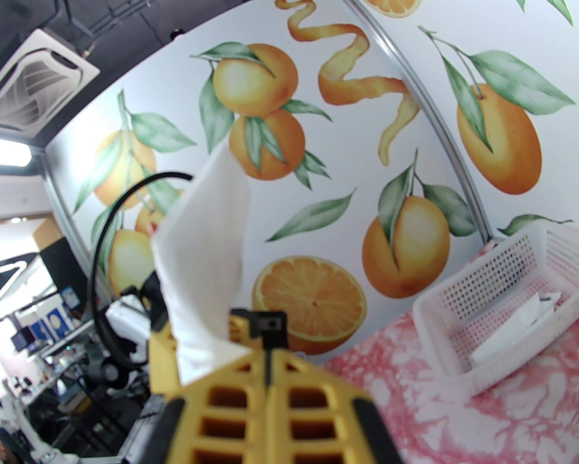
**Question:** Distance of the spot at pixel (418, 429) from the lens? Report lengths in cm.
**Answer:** 33.5

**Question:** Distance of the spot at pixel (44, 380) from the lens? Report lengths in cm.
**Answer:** 225.0

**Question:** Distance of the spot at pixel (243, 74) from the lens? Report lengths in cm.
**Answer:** 70.0

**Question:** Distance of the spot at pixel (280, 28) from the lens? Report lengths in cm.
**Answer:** 69.0

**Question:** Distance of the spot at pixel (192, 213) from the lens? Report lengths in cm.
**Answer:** 9.9

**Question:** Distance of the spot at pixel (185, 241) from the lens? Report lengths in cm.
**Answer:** 9.8

